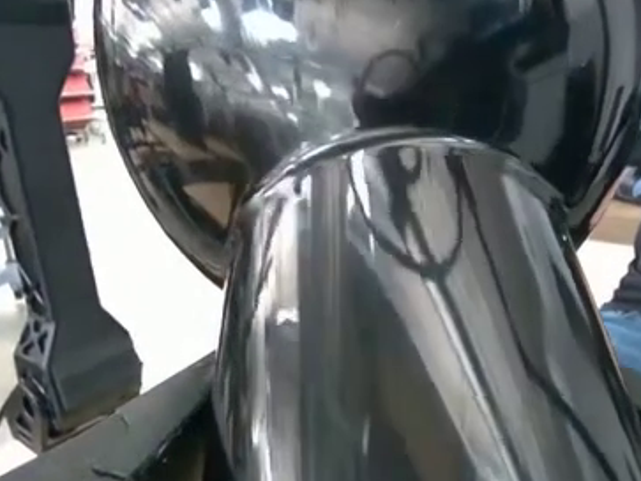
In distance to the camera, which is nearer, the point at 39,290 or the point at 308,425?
the point at 308,425

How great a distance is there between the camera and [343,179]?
79 mm

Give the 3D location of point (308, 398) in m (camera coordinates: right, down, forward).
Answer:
(-0.001, 0.019, 0.067)

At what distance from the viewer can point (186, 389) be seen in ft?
0.268

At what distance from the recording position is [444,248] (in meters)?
0.073

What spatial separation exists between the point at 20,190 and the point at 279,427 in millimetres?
368

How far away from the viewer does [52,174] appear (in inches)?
15.53

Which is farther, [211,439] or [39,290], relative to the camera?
[39,290]

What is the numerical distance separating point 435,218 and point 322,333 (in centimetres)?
2.1

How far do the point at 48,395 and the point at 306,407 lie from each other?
1.268 ft

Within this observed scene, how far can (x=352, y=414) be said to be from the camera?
6.5 cm

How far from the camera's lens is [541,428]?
0.208 feet

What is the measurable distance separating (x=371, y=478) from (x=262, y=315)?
0.026 meters

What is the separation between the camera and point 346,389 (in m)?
0.066

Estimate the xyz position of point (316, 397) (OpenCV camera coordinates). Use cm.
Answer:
(0.0, 1.9, 6.7)

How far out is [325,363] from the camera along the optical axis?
69mm

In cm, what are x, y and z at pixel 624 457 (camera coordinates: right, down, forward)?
(3.7, 2.6, 6.5)

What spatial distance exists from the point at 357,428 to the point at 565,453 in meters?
0.024

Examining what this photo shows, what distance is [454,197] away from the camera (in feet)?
0.253

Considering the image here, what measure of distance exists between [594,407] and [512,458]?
0.014 meters
